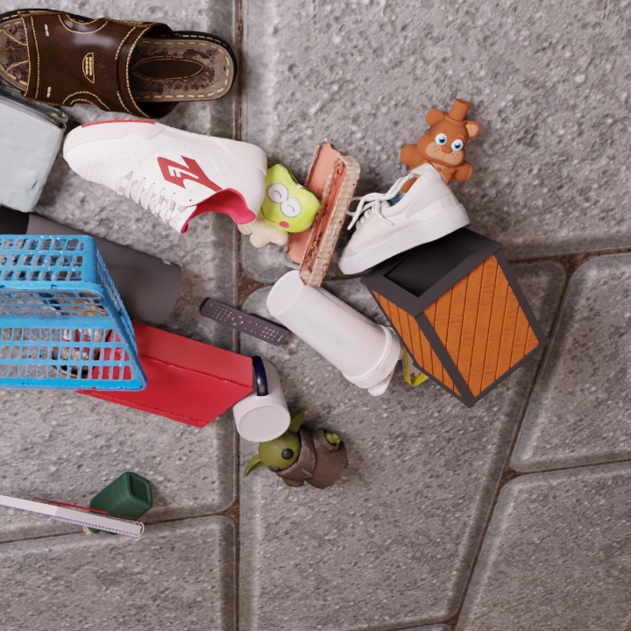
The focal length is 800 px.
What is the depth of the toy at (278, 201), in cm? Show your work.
Edge pixels: (291, 173), (255, 246)
Physical size across the view ≈ 10.3 cm
Size in pixels = sqrt((291 - 255)^2 + (246 - 173)^2) = 81 px
Depth = focal length * physical size / size in pixels = 800 * 10.3 / 81 = 101.7 cm
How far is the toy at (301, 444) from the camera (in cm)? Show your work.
Edge pixels: (245, 466), (347, 466)
Physical size across the view ≈ 16.6 cm
Size in pixels = 347 - 245 = 102 px
Depth = focal length * physical size / size in pixels = 800 * 16.6 / 102 = 130.2 cm
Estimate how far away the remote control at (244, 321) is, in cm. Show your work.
Edge pixels: (200, 304), (287, 338)
Physical size across the view ≈ 13.3 cm
Size in pixels = sqrt((287 - 200)^2 + (338 - 304)^2) = 93 px
Depth = focal length * physical size / size in pixels = 800 * 13.3 / 93 = 114.4 cm
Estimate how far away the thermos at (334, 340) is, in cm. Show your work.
Edge pixels: (268, 293), (394, 371)
Physical size across the view ≈ 20.9 cm
Size in pixels = sqrt((394 - 268)^2 + (371 - 293)^2) = 148 px
Depth = focal length * physical size / size in pixels = 800 * 20.9 / 148 = 113.0 cm
